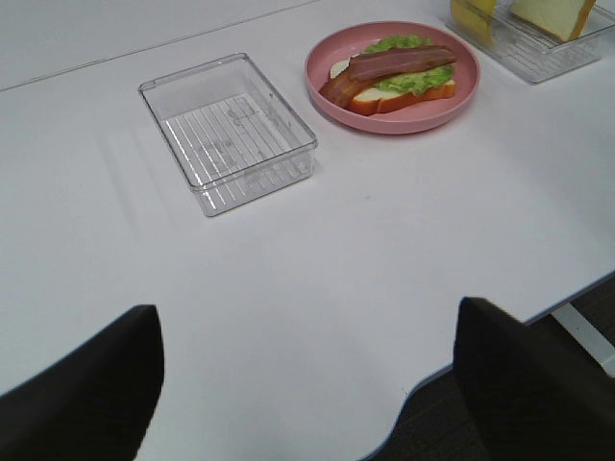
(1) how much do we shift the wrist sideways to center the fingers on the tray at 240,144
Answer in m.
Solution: left: 0.068 meters
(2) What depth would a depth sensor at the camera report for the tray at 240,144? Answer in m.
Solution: 0.538 meters
